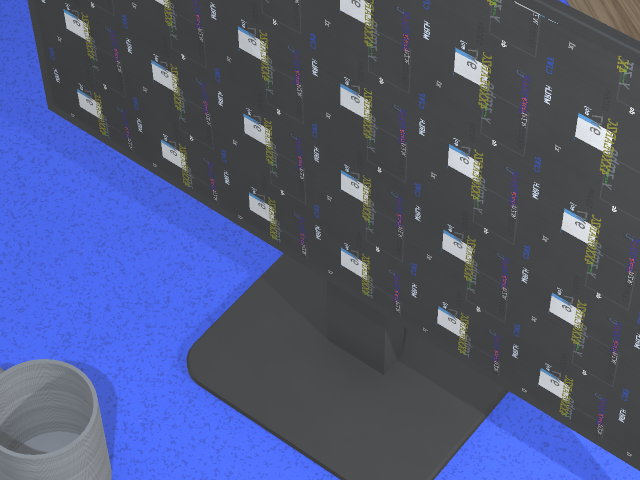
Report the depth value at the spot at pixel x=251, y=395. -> 4.6 feet
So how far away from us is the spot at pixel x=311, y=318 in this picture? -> 4.7 feet
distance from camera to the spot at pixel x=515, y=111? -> 3.5 feet
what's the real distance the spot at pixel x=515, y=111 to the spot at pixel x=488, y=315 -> 0.7 feet
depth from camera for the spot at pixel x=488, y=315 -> 4.1 feet
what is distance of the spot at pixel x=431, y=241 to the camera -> 4.0 feet
